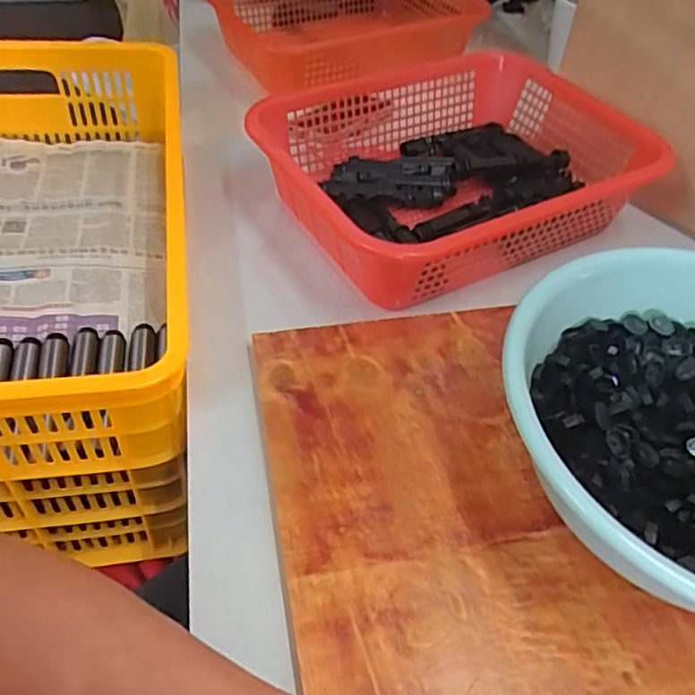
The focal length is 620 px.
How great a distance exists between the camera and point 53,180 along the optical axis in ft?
2.744

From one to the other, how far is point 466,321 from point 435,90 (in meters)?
0.350

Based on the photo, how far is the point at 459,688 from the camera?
0.373 metres

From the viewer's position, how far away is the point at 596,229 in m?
0.687

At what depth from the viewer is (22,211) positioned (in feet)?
2.565

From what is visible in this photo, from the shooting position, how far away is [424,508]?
1.480 ft

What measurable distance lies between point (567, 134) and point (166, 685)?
730 millimetres

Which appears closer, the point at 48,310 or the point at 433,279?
the point at 433,279

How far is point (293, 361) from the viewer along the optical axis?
0.534 meters

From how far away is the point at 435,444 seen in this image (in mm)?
490

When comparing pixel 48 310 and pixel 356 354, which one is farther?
pixel 48 310

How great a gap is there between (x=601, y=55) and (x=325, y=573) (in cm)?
62.8

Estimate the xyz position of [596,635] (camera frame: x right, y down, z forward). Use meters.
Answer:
(0.159, 0.184, 0.398)

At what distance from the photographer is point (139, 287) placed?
2.355 ft

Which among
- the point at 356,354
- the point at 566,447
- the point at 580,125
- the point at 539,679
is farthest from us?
the point at 580,125

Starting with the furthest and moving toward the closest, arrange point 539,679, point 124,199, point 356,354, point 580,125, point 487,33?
point 487,33
point 124,199
point 580,125
point 356,354
point 539,679

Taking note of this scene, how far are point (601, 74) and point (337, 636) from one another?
0.651 m

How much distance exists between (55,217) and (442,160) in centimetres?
48.0

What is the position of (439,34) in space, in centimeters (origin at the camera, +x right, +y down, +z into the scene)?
(12.9, -44.0, 87.6)

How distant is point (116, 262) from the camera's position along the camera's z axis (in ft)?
2.403

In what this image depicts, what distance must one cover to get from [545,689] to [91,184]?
2.574 feet

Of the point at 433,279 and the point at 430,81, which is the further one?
the point at 430,81

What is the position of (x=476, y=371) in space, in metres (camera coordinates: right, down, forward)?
(0.111, 0.020, 0.538)
